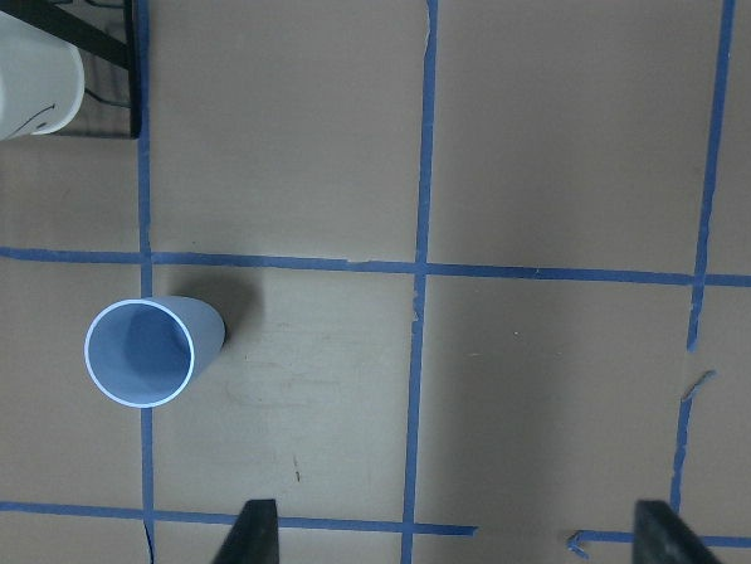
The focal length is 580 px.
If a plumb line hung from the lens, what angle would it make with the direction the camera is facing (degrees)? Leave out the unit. 6
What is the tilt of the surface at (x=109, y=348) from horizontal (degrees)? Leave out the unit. 85
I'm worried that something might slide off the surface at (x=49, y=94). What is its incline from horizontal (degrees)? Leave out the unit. 87
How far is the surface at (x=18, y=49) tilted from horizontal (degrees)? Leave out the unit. 85
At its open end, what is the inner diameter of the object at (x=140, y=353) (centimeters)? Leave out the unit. 7.3
